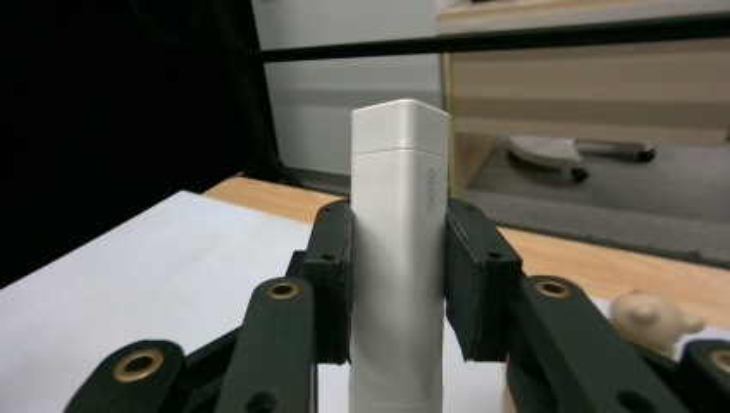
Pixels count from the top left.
<question>Can you tell how far the tube at (400,258) is from the camera in cm? No need to be exact.</question>
<answer>9</answer>
<question>Which of these is closer to the viewer: the surface at (204,382) or the surface at (569,228)?</question>
<answer>surface at (204,382)</answer>
<question>Depth estimate for the surface at (40,286), please. Report lengths in cm. No need to be exact.</question>
<answer>44</answer>
<question>Depth to the surface at (148,226), please. Report lengths in cm. No need to be exact.</question>
<answer>52</answer>
<question>Check whether the distance from the camera to the surface at (610,133) exceeds 70 cm.</question>
<answer>yes</answer>
<question>is the surface at (725,160) nearer to camera compared to the surface at (391,384)</question>
<answer>no</answer>
